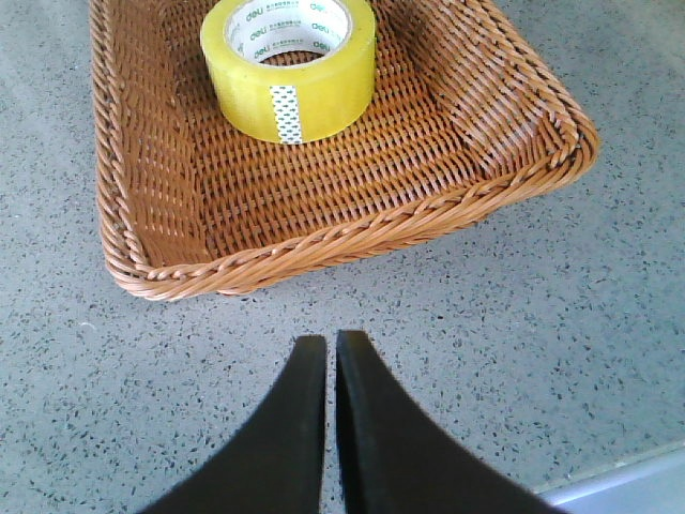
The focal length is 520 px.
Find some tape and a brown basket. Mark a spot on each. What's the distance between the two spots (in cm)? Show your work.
Tape: at (305, 102), depth ≈ 31.3 cm
Brown basket: at (469, 131), depth ≈ 32.9 cm
Offset in the image plane ≈ 10.2 cm
Depth offset = 32.9 - 31.3 = 1.6 cm
Total distance = sqrt(offset in the image plane^2 + depth offset^2) = sqrt(10.2^2 + 1.6^2) = 10.3 cm
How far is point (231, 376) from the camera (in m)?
0.269
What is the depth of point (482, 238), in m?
0.308
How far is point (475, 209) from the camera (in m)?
0.237
